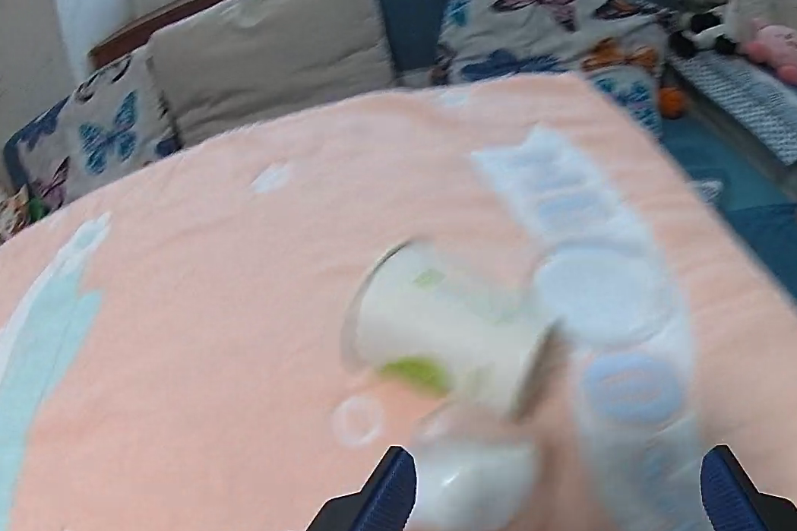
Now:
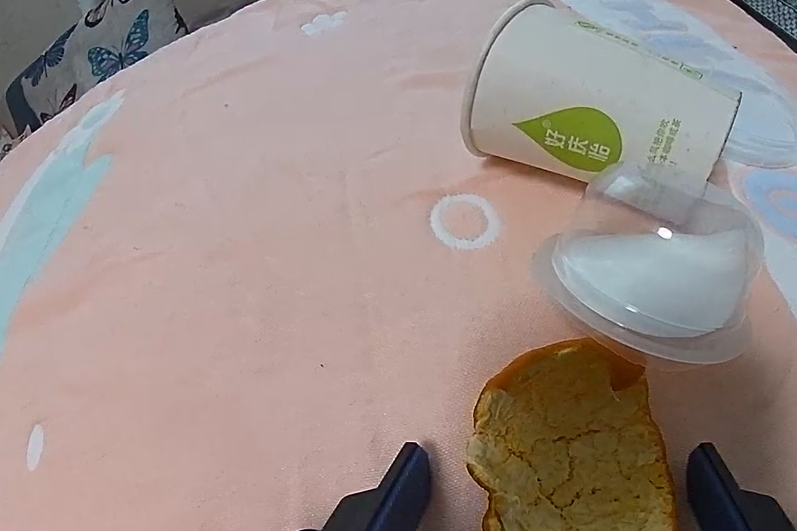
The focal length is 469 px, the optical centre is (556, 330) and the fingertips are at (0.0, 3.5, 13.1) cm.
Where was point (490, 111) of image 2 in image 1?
[367, 344]
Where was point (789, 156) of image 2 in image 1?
[639, 333]
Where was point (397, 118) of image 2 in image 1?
[320, 311]
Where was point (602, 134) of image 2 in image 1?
[442, 370]
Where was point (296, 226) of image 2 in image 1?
[245, 409]
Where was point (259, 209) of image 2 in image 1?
[218, 388]
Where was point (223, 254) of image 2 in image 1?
[194, 423]
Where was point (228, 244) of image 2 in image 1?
[197, 415]
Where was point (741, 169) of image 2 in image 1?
[585, 359]
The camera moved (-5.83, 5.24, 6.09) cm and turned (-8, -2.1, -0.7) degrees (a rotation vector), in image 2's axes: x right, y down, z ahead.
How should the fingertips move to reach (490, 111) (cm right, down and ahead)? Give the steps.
In image 1: (367, 344)
Lens distortion: too large to triangulate
Estimated depth ≈ 13.8 cm
Right of the camera ≈ -2.1 cm
Down from the camera ≈ -7.1 cm
Offset = (right, down, depth) - fingertips = (-2.1, -7.1, 13.8) - (0.0, 3.5, 13.1) = (-2.1, -10.6, 0.7) cm
Would closing now pinch that exact spot? no
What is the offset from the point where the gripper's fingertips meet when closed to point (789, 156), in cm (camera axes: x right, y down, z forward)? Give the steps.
In image 1: (639, 333)
Lens distortion: too large to triangulate
Estimated depth ≈ 20.2 cm
Right of the camera ≈ 11.6 cm
Down from the camera ≈ -8.8 cm
Offset = (right, down, depth) - fingertips = (11.6, -8.8, 20.2) - (0.0, 3.5, 13.1) = (11.6, -12.3, 7.1) cm
Would closing now pinch that exact spot? no
